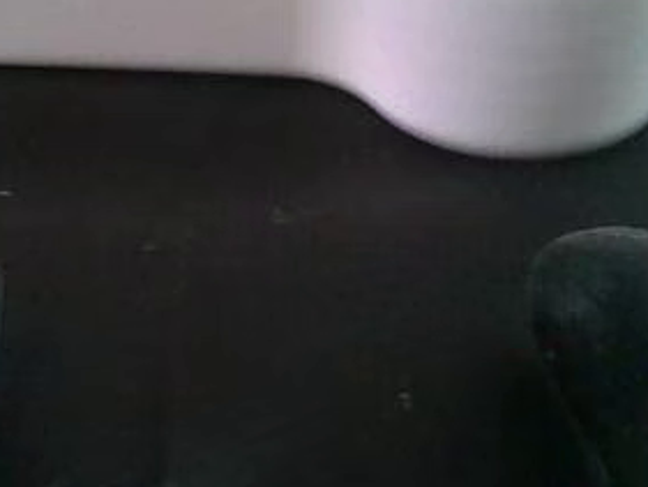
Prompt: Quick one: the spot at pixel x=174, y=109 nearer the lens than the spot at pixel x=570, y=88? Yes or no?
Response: no

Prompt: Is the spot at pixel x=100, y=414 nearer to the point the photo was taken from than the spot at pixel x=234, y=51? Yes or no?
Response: yes

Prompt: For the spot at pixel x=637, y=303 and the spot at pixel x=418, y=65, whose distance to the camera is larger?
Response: the spot at pixel x=418, y=65

